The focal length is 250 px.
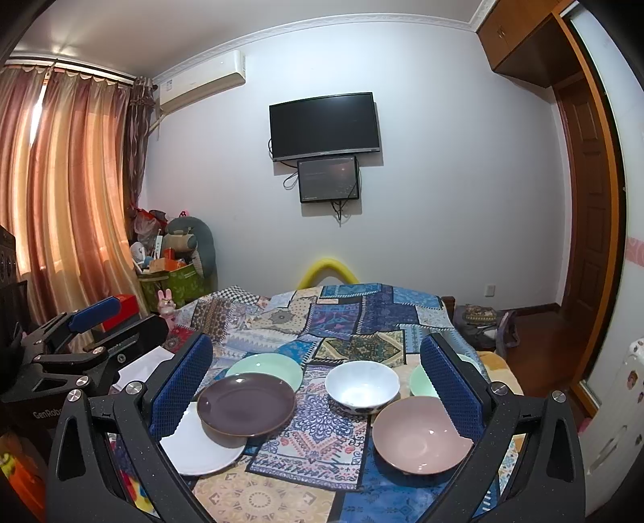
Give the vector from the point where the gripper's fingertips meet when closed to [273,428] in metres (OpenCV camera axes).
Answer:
(-0.071, 0.230, 0.217)

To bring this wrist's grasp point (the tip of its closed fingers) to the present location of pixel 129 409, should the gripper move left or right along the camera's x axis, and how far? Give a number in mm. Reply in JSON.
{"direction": "left", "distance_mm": 61}

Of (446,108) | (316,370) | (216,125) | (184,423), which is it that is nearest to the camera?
(184,423)

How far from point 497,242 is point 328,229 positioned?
1.276m

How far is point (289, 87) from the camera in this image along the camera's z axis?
1.468 metres

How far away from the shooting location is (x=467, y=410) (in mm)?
67

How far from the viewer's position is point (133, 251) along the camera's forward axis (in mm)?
1633

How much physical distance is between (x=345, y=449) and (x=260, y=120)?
191.8 cm

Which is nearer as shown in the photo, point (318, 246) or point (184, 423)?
point (184, 423)

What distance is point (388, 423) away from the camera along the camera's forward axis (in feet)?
1.067

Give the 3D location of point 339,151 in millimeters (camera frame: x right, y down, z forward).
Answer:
(153, -746, 1474)

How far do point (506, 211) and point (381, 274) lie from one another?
109.0cm

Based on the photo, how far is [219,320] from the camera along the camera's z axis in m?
1.084

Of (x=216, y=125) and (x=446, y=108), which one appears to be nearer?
(x=446, y=108)

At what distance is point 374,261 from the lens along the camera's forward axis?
5.545 feet

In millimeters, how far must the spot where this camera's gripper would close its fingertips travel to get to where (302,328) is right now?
779

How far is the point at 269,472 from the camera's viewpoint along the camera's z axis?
271mm

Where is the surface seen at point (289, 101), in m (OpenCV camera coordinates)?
(-0.176, -1.135, 1.433)

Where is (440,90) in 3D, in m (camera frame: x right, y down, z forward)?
(0.889, -1.258, 1.268)

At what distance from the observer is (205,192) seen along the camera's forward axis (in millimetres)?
1794

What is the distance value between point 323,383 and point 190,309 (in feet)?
2.809

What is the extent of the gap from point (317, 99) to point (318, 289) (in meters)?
1.267

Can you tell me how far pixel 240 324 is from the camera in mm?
1057

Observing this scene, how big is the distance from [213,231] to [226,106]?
1030 millimetres

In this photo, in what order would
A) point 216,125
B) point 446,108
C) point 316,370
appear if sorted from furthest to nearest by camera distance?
point 216,125
point 446,108
point 316,370

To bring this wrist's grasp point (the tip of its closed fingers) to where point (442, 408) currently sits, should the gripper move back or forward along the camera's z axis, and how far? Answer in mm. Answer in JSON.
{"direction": "forward", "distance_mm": 192}
